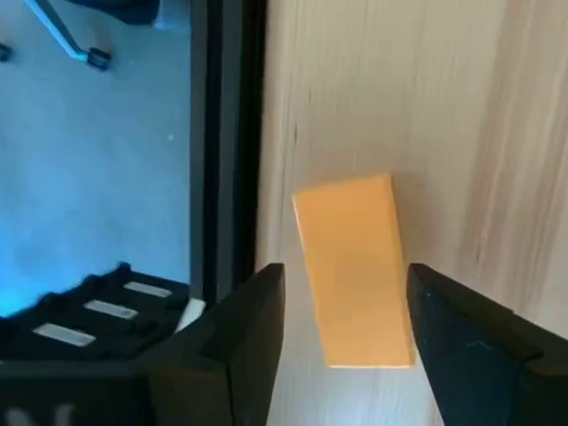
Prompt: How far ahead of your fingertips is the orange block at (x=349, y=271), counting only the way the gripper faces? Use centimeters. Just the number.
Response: 1

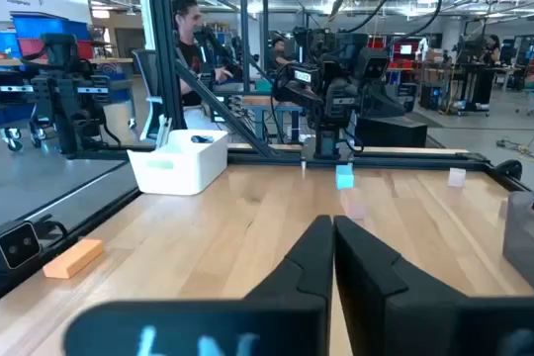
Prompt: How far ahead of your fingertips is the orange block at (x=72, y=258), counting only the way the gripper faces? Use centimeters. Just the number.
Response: 23

